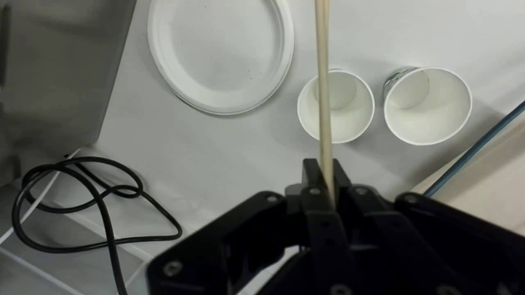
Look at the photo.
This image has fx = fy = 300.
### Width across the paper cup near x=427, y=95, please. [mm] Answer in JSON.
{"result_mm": 115}

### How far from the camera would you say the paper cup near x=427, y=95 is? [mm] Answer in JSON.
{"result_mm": 418}

